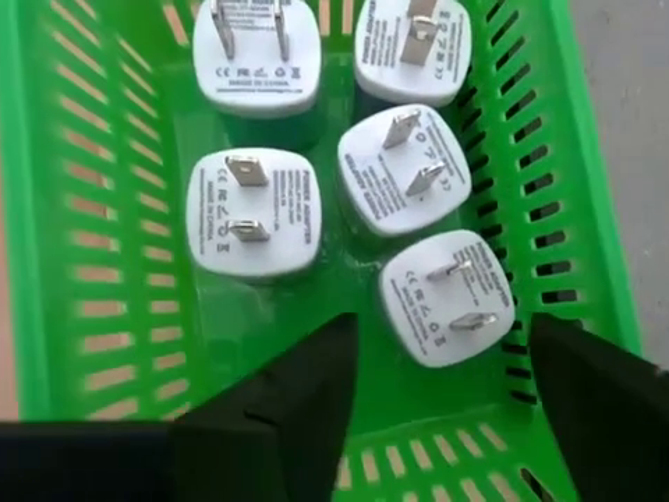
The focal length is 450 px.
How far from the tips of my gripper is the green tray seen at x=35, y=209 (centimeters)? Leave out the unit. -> 8.4
